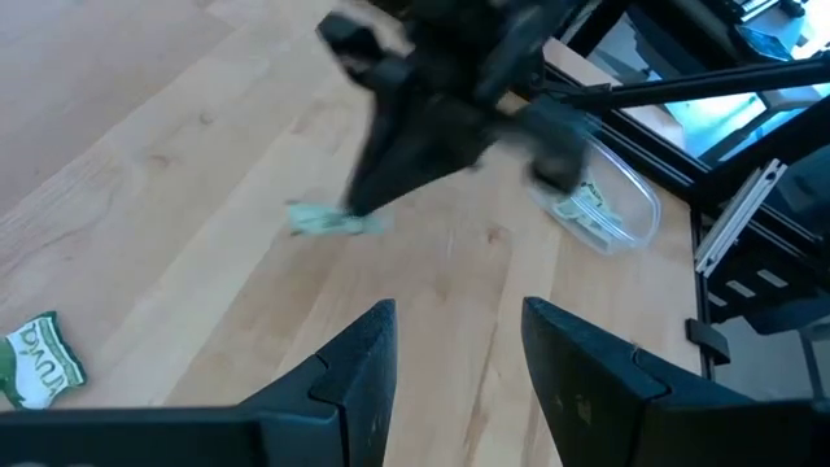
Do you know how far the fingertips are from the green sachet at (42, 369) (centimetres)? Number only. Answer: 23.7
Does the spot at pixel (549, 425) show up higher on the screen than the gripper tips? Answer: no
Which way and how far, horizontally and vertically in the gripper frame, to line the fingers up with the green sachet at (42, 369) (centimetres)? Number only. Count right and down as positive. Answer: (-20.6, 8.2)
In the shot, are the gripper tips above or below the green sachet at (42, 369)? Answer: above
